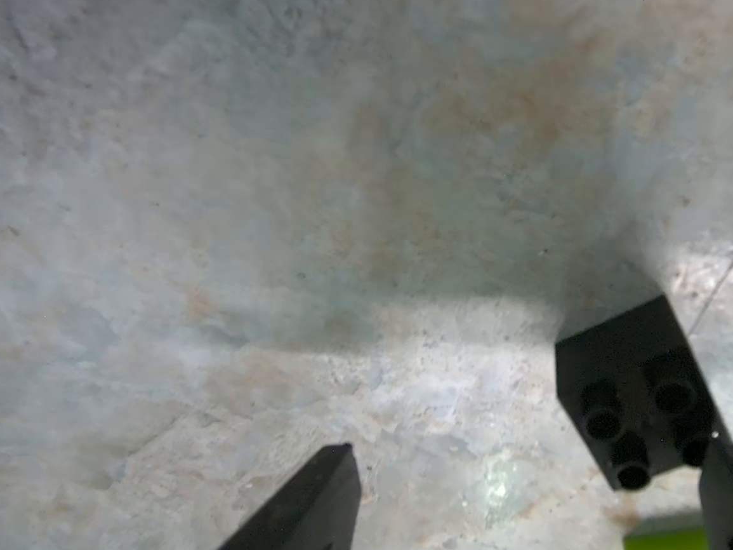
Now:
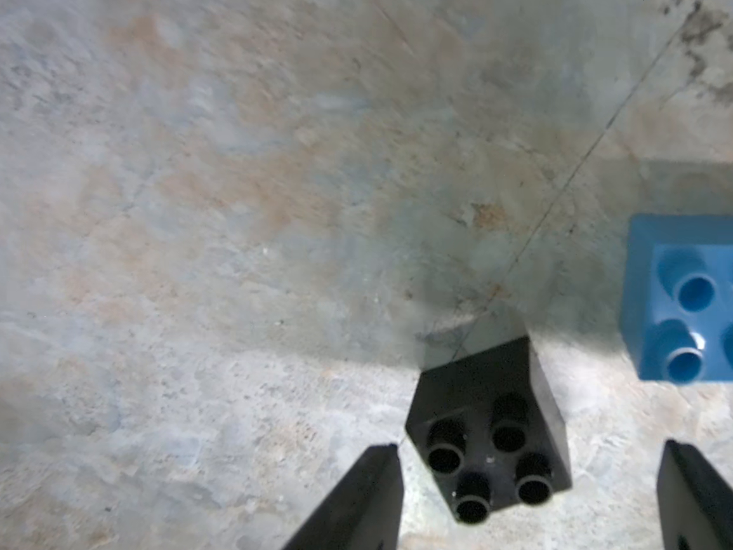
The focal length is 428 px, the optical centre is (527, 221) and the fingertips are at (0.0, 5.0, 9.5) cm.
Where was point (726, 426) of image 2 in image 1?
out of view
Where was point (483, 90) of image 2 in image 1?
out of view
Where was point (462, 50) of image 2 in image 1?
out of view
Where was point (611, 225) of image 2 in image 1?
out of view
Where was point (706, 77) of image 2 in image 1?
out of view
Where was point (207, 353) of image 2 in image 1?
[468, 295]
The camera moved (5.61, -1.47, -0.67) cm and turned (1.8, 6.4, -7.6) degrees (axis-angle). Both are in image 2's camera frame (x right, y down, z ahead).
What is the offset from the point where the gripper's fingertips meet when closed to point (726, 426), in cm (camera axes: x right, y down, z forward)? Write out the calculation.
In image 1: out of view, so can't triangulate
Depth by eye ~ 12.5 cm
Right of the camera ~ 5.9 cm
Down from the camera ~ 5.6 cm
Offset = (right, down, depth) - fingertips = (5.9, 5.6, 12.5) - (0.0, 5.0, 9.5) = (5.9, 0.6, 3.0) cm
Between the fingers? no
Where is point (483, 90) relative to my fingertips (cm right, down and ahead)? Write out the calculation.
In image 1: out of view, so can't triangulate
Depth by eye ~ 9.5 cm
Right of the camera ~ -1.0 cm
Down from the camera ~ -2.7 cm
Offset = (right, down, depth) - fingertips = (-1.0, -2.7, 9.5) - (0.0, 5.0, 9.5) = (-1.0, -7.7, 0.0) cm
Between the fingers? no
